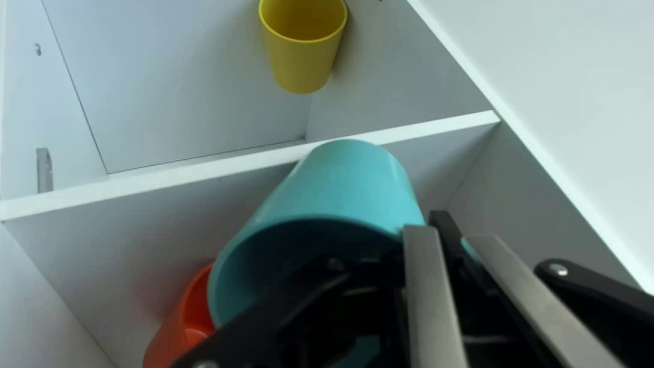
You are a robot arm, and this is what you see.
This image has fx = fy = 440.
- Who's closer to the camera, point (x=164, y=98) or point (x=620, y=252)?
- point (x=620, y=252)
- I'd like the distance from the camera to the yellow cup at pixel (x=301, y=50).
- ~38.6 centimeters
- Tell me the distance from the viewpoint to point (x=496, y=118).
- ~25.1 centimeters
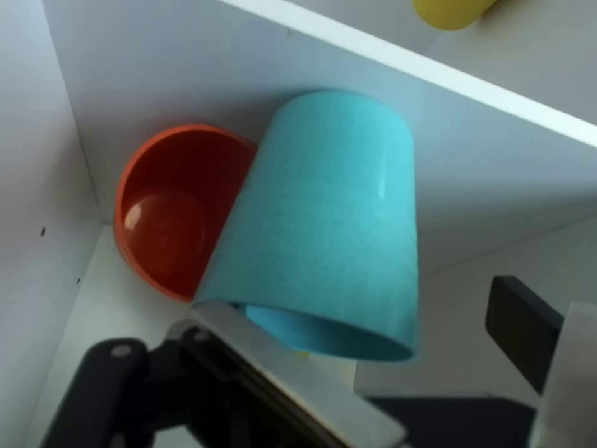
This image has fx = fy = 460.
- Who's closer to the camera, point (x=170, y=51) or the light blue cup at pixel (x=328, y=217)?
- the light blue cup at pixel (x=328, y=217)
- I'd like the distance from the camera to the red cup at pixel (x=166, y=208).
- ~25.2 centimeters
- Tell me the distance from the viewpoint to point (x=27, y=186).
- ~18.5 centimeters
